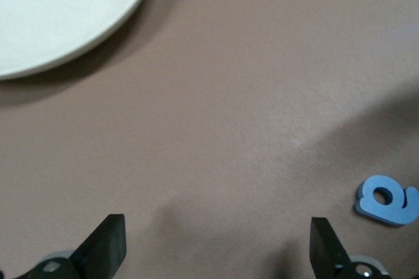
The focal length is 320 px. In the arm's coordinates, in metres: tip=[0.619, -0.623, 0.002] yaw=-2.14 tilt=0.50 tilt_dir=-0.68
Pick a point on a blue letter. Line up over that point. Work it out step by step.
Blue letter: at (388, 199)
Where the gripper would land: (218, 233)
Error right in the picture ≈ 0.098 m
Error up in the picture ≈ 0.016 m
Picture right, in the arm's axes = (cos(yaw), sin(yaw)) = (cos(-2.14), sin(-2.14)) = (-0.539, -0.842)
Picture up, in the arm's axes = (-sin(yaw), cos(yaw)) = (0.842, -0.539)
Move = error right · picture right + error up · picture up = 0.098 · (-0.539, -0.842) + 0.016 · (0.842, -0.539) = (-0.039, -0.091) m
Target = tip + move = (0.619, -0.623) + (-0.039, -0.091) = (0.580, -0.714) m
Distance to move = √((-0.039)² + (-0.091)²) = 0.099 m
Lined up before moving (within 0.02 m)? 0.099 ≥ 0.02, so no
